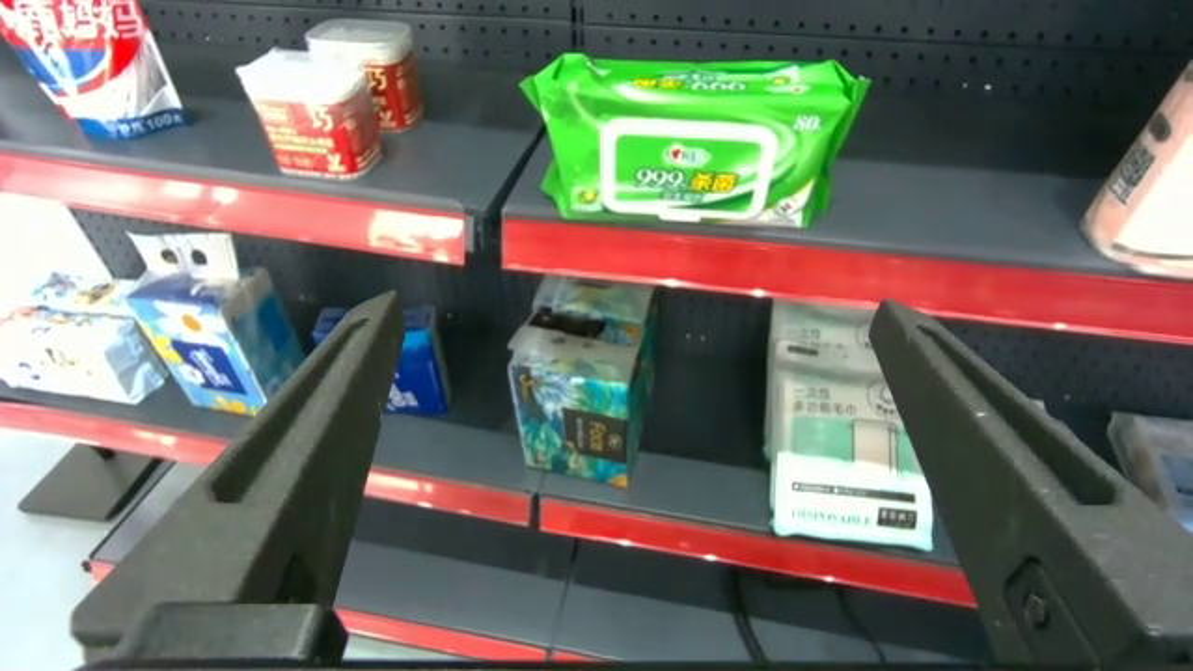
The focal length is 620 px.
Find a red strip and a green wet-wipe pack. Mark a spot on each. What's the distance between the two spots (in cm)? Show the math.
Red strip: pixel (1020, 297), depth ≈ 43.1 cm
Green wet-wipe pack: pixel (690, 140), depth ≈ 40.1 cm
Gap in the image plane ≈ 25.6 cm
Depth gap = 43.1 − 40.1 = 3.0 cm
Straight-line distance = √(gap in the image plane² + depth gap²) = √(25.6² + 3.0²) = 25.8 cm
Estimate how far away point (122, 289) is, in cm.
85.1
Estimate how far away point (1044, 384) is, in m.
0.837
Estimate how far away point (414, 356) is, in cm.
74.4
